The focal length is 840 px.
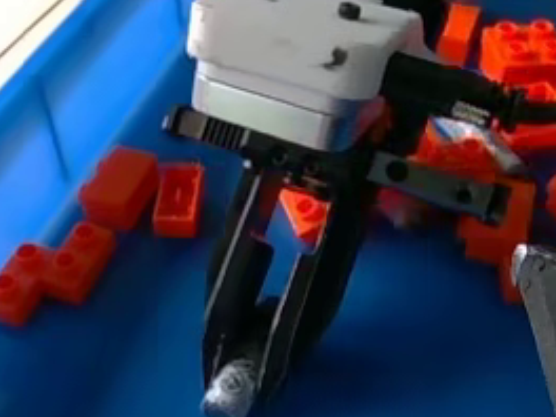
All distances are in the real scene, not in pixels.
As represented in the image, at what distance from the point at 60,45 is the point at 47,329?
0.099 metres

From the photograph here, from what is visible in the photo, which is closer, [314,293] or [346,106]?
[346,106]

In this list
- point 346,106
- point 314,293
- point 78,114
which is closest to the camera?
point 346,106

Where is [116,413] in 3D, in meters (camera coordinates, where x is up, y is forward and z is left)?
(-0.061, 0.241, 0.048)

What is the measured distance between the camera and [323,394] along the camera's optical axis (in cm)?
24.9

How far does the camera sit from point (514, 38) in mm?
351

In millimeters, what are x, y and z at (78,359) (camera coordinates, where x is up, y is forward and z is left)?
(-47, 254, 62)

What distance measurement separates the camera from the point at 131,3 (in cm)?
33.0

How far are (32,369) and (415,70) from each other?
144 millimetres

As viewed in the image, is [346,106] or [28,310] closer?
[346,106]

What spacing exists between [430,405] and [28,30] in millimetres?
266

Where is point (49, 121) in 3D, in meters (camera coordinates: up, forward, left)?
(0.031, 0.287, 0.081)

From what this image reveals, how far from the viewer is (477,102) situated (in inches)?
8.14

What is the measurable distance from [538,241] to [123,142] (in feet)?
0.514

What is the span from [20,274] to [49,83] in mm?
68

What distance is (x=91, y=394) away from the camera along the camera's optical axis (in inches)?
9.67

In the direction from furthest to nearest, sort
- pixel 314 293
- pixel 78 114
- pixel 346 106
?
pixel 78 114 → pixel 314 293 → pixel 346 106

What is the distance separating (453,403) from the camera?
0.249 metres

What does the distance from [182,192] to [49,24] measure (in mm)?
156

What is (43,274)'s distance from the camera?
26.7 centimetres

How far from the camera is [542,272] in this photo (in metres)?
0.100

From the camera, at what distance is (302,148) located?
222 mm
